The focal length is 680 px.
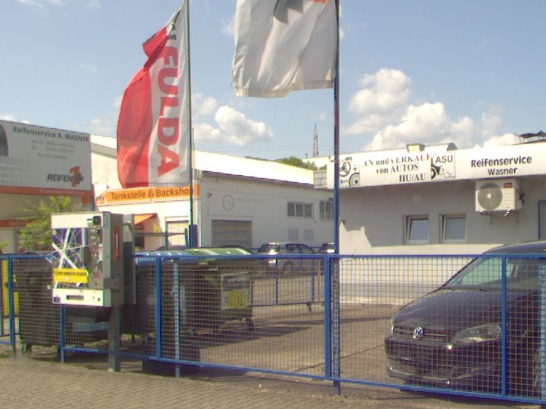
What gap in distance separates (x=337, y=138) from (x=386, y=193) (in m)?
10.5

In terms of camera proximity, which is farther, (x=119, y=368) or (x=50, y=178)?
(x=50, y=178)

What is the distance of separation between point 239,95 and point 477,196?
31.4 ft

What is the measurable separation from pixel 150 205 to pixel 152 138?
65.7 feet

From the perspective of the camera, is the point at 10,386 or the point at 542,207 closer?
the point at 10,386

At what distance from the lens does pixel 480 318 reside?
5.29 metres

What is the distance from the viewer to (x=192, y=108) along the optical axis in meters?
13.6

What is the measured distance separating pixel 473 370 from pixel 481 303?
0.56 m

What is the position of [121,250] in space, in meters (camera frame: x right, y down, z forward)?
(-1.68, 0.51, 7.91)

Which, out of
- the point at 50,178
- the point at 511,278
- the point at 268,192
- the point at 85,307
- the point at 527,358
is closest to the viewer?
the point at 511,278

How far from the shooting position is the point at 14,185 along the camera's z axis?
1056 cm

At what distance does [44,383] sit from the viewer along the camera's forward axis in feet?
24.0

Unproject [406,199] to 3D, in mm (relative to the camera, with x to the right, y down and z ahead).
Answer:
(3240, -115, 16185)

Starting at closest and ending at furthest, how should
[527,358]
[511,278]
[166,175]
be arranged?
[511,278]
[527,358]
[166,175]

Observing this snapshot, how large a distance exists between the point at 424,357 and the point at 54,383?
12.8 feet

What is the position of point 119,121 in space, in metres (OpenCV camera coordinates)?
(-2.75, -1.43, 13.00)

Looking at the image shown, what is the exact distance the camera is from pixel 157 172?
1334 cm

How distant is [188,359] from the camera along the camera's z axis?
25.1ft

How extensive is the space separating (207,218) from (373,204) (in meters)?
15.2

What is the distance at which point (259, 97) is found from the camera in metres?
6.10

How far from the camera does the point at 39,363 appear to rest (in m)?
8.74

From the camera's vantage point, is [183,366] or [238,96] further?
[183,366]

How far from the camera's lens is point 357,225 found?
17.1 metres
